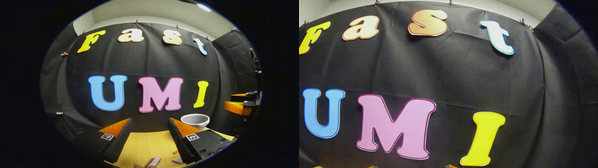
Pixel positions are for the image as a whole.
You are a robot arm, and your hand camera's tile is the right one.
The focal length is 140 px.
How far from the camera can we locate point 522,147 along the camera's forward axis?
0.643 metres

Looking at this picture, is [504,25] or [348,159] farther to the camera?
[504,25]

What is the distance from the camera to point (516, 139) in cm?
64.3

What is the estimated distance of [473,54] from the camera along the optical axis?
68.1cm

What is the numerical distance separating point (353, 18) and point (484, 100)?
967 mm

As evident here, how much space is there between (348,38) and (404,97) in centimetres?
53.6

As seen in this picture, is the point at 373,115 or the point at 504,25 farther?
the point at 504,25

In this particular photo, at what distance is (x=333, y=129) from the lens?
0.467 meters

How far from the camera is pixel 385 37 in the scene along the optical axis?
624mm

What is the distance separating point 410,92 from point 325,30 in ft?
2.694

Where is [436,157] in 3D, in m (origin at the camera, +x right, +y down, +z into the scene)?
(-0.041, 0.399, 0.552)

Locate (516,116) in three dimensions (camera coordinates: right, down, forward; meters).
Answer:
(0.392, 0.174, 0.662)

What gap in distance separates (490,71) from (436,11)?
1.615 ft

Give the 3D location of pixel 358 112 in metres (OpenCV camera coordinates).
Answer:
(-0.431, 0.145, 0.526)

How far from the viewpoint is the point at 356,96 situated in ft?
1.770

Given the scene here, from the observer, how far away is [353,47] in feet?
1.908

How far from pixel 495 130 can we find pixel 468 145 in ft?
0.541

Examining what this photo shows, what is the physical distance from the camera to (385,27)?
63.9 centimetres

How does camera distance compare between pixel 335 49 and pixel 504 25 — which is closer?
pixel 335 49

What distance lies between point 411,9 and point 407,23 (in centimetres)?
14.2

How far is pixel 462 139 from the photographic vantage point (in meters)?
0.590
